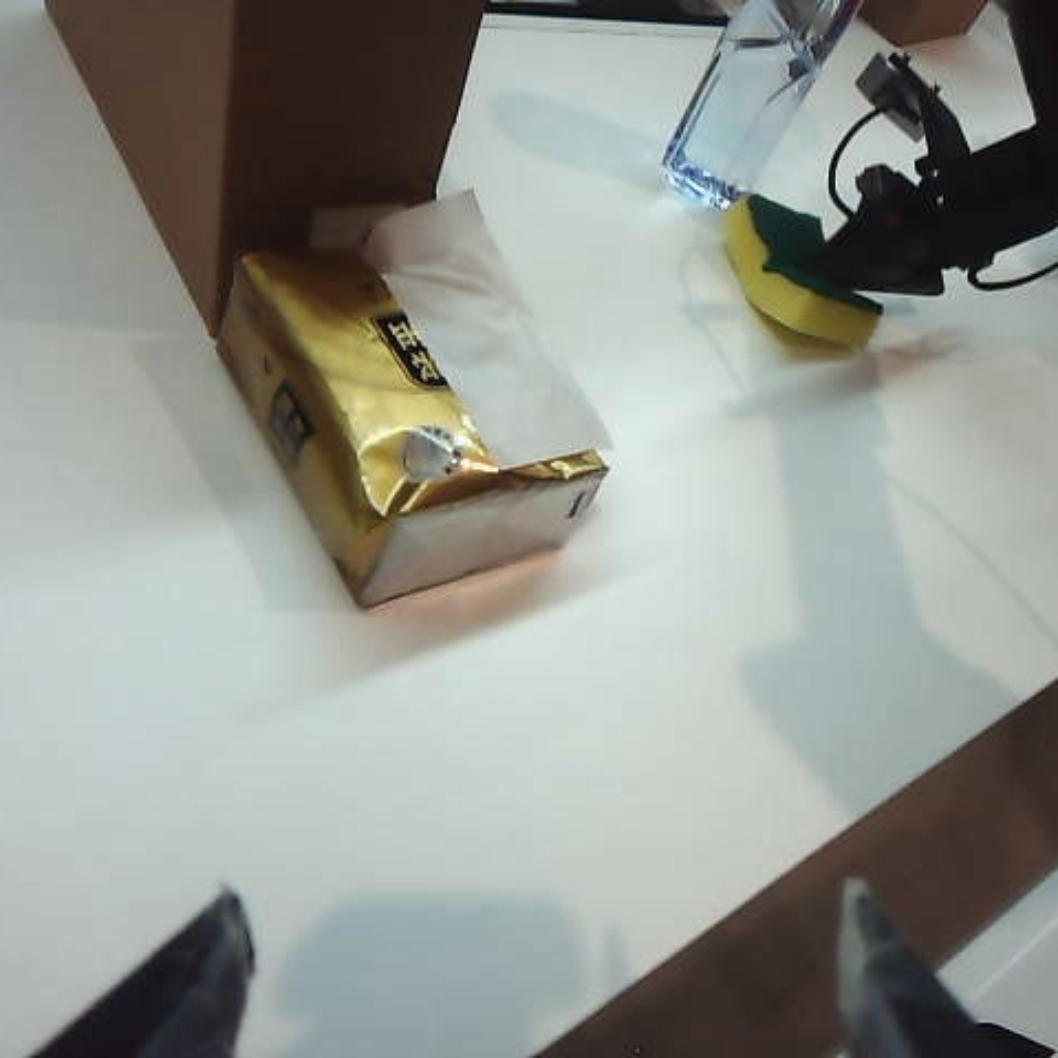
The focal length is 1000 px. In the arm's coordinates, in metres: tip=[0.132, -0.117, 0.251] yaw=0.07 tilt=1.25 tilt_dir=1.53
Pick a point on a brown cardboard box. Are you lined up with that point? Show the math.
Brown cardboard box: at (252, 111)
Where the gripper would land if lowered vertically: below the image
Gap right in the image ≈ -0.099 m
Gap up in the image ≈ 0.305 m
Image right, in the arm's axes = (cos(yaw), sin(yaw)) = (cos(0.07), sin(0.07)) = (0.998, 0.070)
Image up, in the arm's axes = (-sin(yaw), cos(yaw)) = (-0.070, 0.998)
Move = gap right × image right + gap up × image up = -0.099 × (0.998, 0.070) + 0.305 × (-0.070, 0.998) = (-0.120, 0.297) m
Goal = tip + move = (0.132, -0.117) + (-0.120, 0.297) = (0.012, 0.180) m
Distance to move = √((-0.120)² + 0.297²) = 0.320 m
Lined up (within 0.02 m)? 0.320 ≥ 0.02, so no
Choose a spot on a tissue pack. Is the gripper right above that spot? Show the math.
Tissue pack: at (408, 501)
Where the gripper would land if lowered vertically: below the image
Gap right in the image ≈ -0.016 m
Gap up in the image ≈ 0.204 m
Image right, in the arm's axes = (cos(yaw), sin(yaw)) = (cos(0.07), sin(0.07)) = (0.998, 0.070)
Image up, in the arm's axes = (-sin(yaw), cos(yaw)) = (-0.070, 0.998)
Move = gap right × image right + gap up × image up = -0.016 × (0.998, 0.070) + 0.204 × (-0.070, 0.998) = (-0.030, 0.202) m
Goal = tip + move = (0.132, -0.117) + (-0.030, 0.202) = (0.102, 0.085) m
Distance to move = √((-0.030)² + 0.202²) = 0.204 m
Lined up (within 0.02 m)? 0.204 ≥ 0.02, so no
